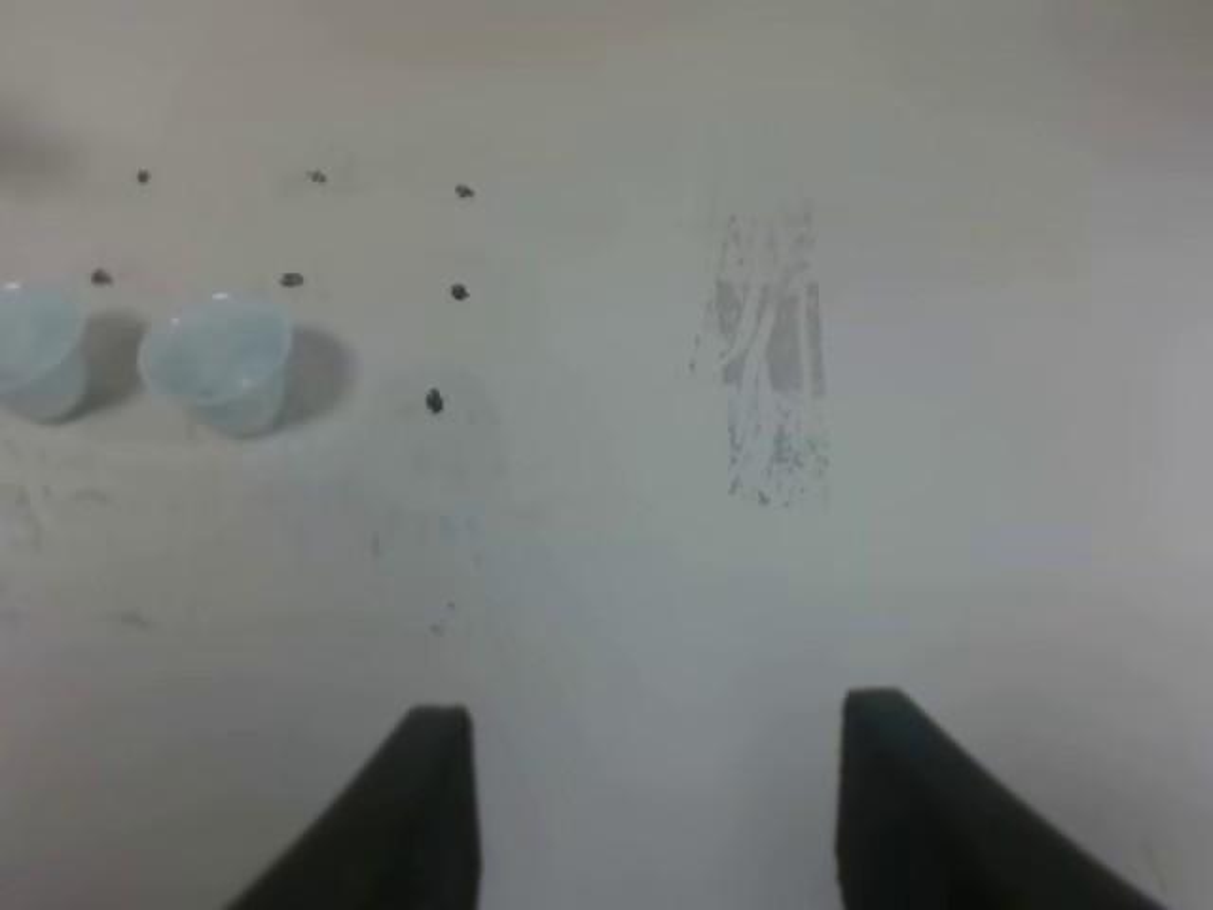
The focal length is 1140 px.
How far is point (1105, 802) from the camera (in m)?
0.110
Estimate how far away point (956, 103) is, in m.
0.597
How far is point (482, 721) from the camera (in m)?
0.389
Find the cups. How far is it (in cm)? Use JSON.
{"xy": [29, 349], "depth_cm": 47.4}
